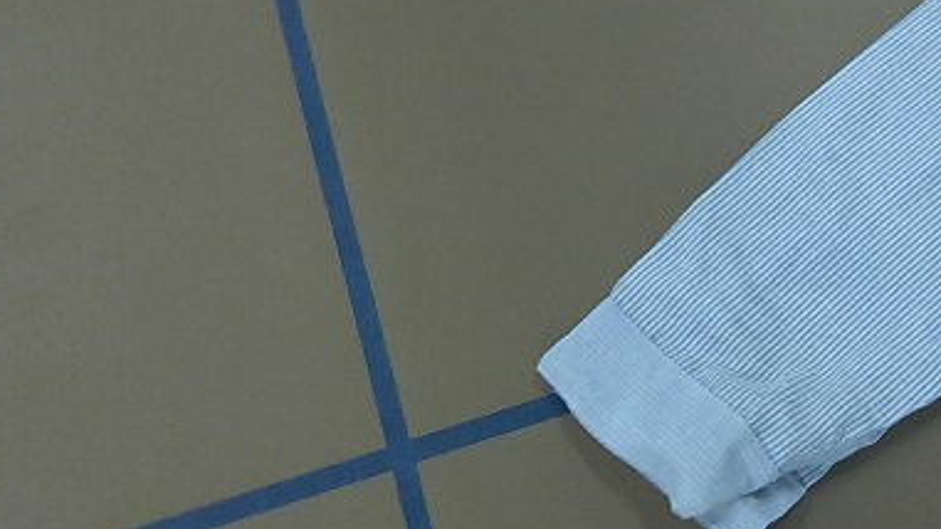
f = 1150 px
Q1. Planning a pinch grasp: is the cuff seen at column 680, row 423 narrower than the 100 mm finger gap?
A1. yes

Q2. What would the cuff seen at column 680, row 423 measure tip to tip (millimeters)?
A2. about 113 mm

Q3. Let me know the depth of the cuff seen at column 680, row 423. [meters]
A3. about 0.459 m

